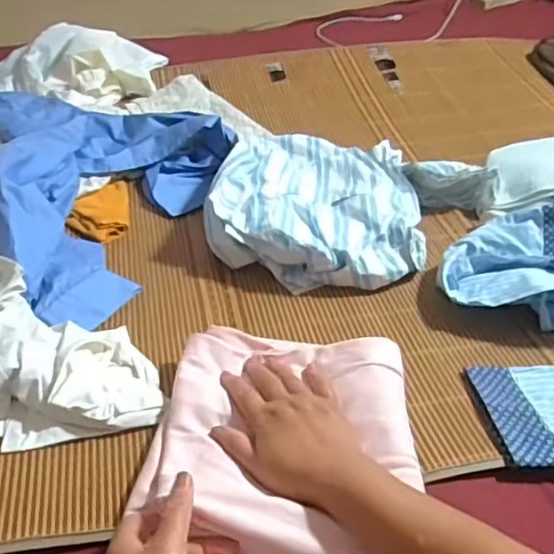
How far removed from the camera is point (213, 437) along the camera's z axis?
0.556 meters

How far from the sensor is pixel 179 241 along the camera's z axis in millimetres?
820

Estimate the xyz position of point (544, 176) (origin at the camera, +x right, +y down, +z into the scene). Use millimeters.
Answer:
(364, -137, 870)

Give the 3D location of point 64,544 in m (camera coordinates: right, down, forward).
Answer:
(-0.177, 0.223, 0.499)

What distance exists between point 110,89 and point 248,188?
0.487 meters

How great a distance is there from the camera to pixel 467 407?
620 millimetres

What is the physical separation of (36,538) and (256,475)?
0.627ft

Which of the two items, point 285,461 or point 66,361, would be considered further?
point 66,361

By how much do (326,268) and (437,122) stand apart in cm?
55.3

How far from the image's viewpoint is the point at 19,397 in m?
0.568

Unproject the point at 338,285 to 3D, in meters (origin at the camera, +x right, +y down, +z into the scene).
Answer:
(0.074, 0.011, 0.754)

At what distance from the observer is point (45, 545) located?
1.630 ft

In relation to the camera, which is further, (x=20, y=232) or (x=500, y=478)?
(x=20, y=232)

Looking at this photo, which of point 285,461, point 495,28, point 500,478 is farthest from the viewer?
point 495,28

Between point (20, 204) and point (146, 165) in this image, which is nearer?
point (20, 204)

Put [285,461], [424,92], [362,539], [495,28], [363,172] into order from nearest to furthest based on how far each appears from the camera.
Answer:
[362,539] → [285,461] → [363,172] → [424,92] → [495,28]

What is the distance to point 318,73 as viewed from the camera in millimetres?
1255

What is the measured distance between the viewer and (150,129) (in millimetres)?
966

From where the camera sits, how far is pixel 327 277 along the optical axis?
2.466 ft

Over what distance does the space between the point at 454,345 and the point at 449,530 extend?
302 mm

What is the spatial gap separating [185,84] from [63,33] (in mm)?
260

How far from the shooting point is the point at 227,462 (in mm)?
535

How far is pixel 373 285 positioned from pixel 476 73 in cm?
72.6
